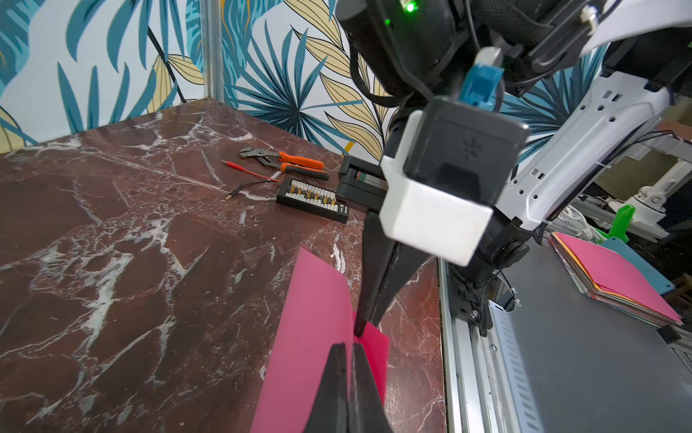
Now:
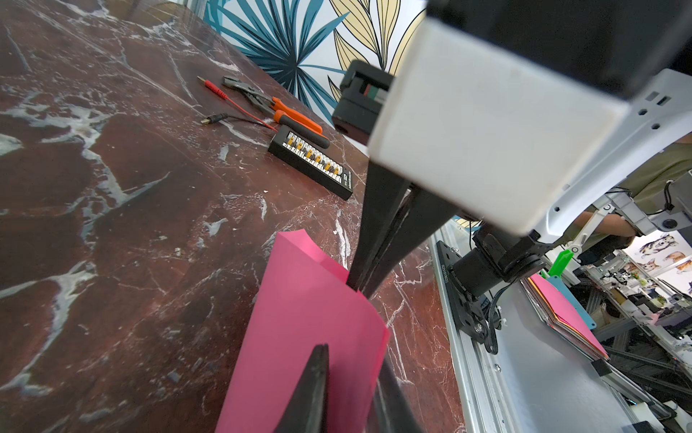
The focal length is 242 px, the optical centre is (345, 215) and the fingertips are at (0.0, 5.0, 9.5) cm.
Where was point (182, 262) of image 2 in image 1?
[220, 305]
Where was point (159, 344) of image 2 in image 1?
[210, 356]
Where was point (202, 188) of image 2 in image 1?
[229, 250]
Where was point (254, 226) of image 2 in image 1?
[265, 268]
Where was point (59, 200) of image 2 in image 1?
[154, 283]
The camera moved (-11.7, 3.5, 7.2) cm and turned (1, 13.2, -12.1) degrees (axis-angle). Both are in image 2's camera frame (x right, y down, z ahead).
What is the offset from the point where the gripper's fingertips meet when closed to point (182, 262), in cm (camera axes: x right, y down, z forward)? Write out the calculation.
In image 1: (220, 305)
Lens distortion: small
Without the rotation = (220, 305) rotated by (-1, -13.2, 12.1) degrees = (116, 286)
Parallax in x = 116 - 182 = -66 px
Pixels from centre = 116 - 345 = -229 px
Depth = (focal length · move right - pixels from centre · move ahead) / parallax = (242 · (-11.7) - (-229) · 7.2) / (-66) = (-2831.4 - (-1648.8)) / (-66) = -1182.6 / (-66) = 17.9 cm
Right of the camera ≈ -12.0 cm
Down from the camera ≈ 3.3 cm
From the fingertips = (right, down, depth) - fingertips = (-12.0, 3.3, 17.9) - (0.0, 5.0, 9.5) = (-12.0, -1.7, 8.4) cm
Between the fingers? no
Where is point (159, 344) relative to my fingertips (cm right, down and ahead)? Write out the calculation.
In image 1: (210, 356)
Lens distortion: small
Without the rotation = (210, 356) rotated by (-1, -13.2, 12.1) degrees = (87, 346)
Parallax in x = 87 - 159 = -72 px
Pixels from centre = 87 - 345 = -258 px
Depth = (focal length · move right - pixels from centre · move ahead) / parallax = (242 · (-11.7) - (-258) · 7.2) / (-72) = (-2831.4 - (-1857.6)) / (-72) = -973.8 / (-72) = 13.5 cm
Right of the camera ≈ -10.4 cm
Down from the camera ≈ 6.7 cm
From the fingertips = (right, down, depth) - fingertips = (-10.4, 6.7, 13.5) - (0.0, 5.0, 9.5) = (-10.4, 1.7, 4.0) cm
Between the fingers? no
